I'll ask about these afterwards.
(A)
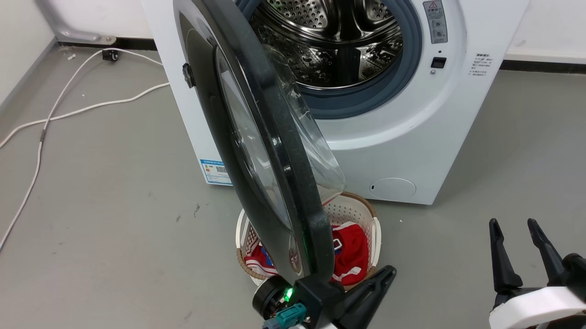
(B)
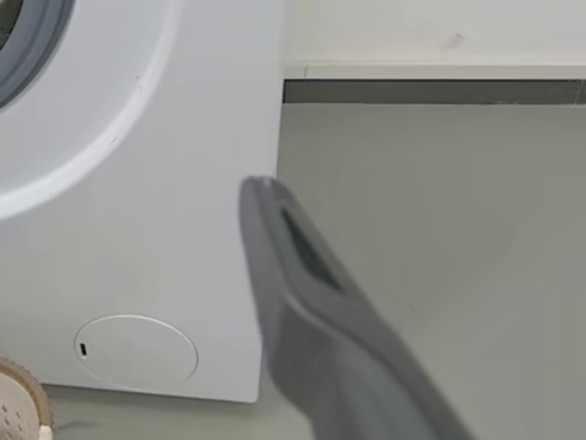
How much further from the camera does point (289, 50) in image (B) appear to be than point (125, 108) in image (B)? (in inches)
24.3
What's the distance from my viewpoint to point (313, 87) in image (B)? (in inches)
44.6
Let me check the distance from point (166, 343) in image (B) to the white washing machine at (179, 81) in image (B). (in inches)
10.6
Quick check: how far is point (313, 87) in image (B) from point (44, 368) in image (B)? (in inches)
25.8
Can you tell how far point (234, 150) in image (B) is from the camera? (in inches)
19.4
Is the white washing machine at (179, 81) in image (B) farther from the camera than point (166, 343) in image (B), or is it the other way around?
point (166, 343) in image (B)
